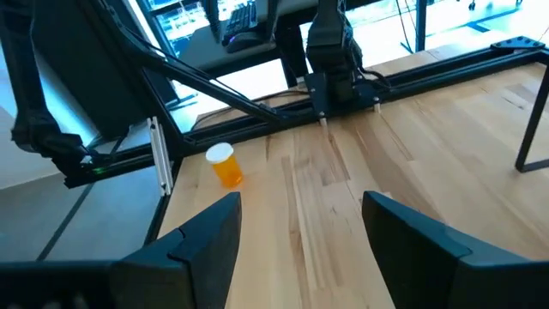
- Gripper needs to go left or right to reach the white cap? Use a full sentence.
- To line up with the white cap, the gripper must shift left.
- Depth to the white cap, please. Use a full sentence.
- From the lens, the white cap is about 0.452 m away.
